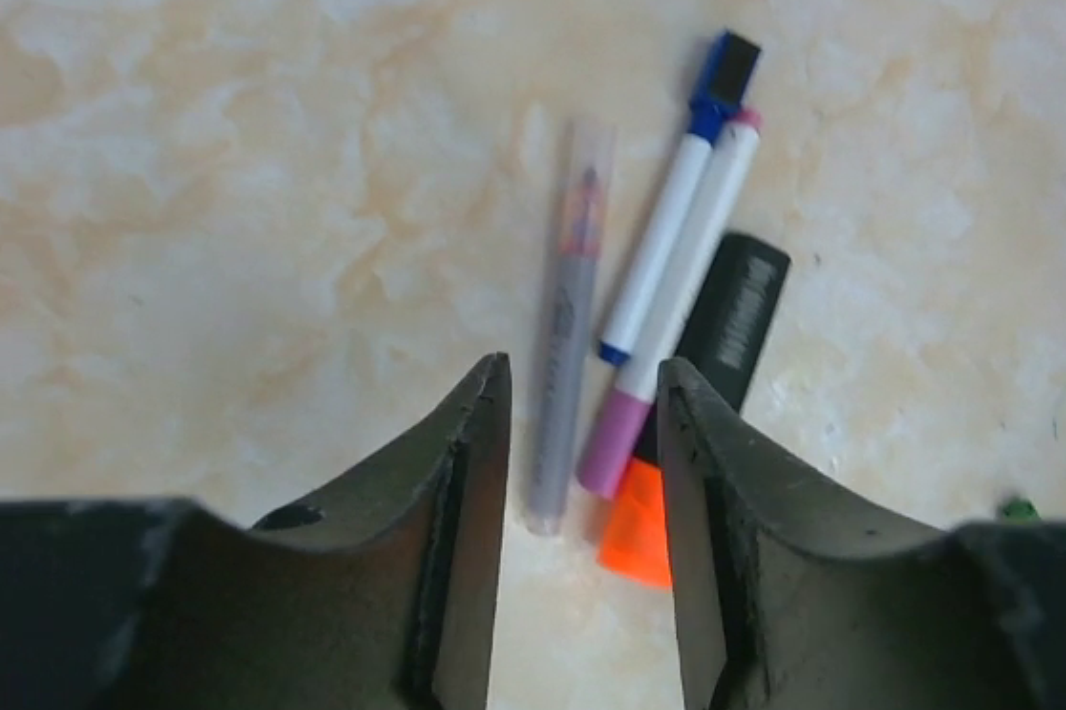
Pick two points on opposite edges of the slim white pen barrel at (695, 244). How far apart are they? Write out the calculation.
Actual span ≈ 8.6 cm
Endpoints: (632, 396), (746, 125)
Span in pixels = √((746 − 632)² + (396 − 125)²) = 294 px
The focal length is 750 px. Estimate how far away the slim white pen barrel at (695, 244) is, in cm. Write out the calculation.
Depth = focal length × actual span ÷ span in pixels = 750 × 8.6 ÷ 294 = 21.9 cm
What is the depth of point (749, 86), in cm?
23.3
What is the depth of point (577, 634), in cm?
22.4
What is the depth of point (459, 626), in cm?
8.8
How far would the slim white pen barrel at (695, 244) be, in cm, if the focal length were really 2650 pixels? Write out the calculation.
Depth = focal length × actual span ÷ span in pixels = 2650 × 8.6 ÷ 294 = 77.5 cm
